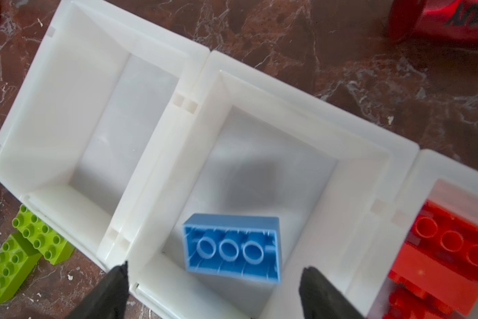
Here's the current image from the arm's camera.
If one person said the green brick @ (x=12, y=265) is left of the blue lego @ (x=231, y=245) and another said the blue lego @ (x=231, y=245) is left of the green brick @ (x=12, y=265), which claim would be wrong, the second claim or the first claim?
the second claim
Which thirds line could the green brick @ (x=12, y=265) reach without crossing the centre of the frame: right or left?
left
